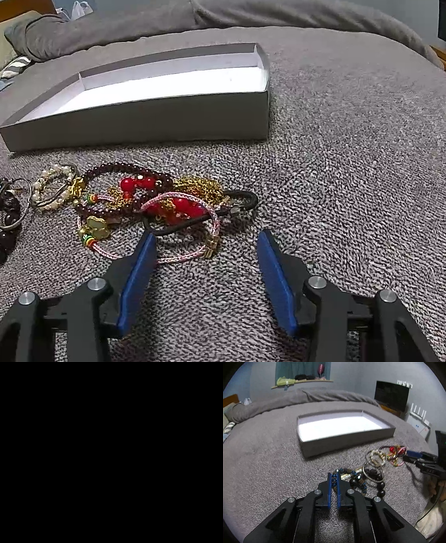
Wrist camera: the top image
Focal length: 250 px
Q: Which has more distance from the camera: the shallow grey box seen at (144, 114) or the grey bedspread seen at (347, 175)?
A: the shallow grey box
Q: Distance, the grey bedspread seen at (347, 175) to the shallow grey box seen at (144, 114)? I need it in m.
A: 0.145 m
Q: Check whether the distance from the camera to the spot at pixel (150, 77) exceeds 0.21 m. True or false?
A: true
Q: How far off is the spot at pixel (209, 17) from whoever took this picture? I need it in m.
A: 0.642 m
